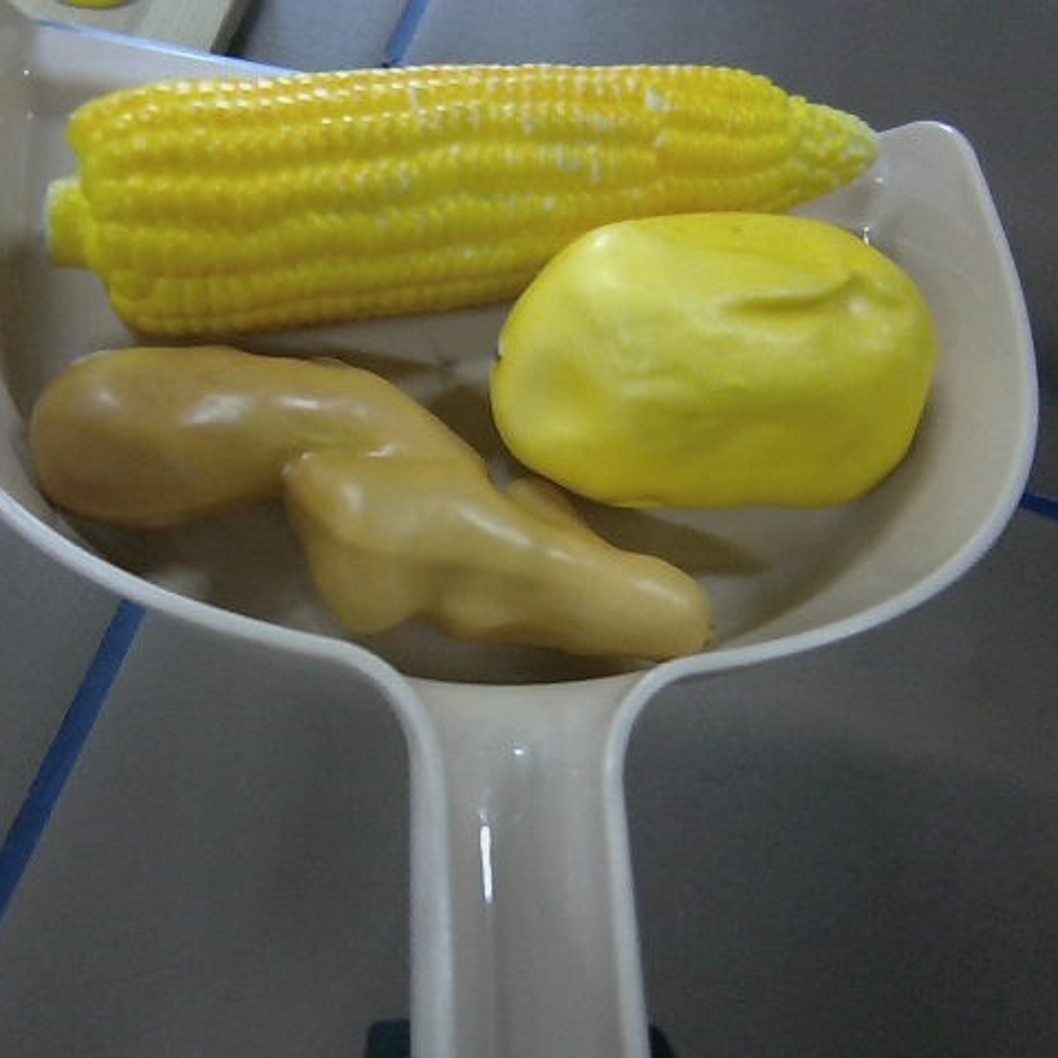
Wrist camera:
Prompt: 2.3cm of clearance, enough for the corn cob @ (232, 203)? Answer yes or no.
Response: no

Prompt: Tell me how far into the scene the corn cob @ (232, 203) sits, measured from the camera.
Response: Seen from the camera, the corn cob @ (232, 203) lies at a depth of 18.9cm.

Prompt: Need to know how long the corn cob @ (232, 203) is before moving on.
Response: Physically, the corn cob @ (232, 203) is about 17.4cm in length.

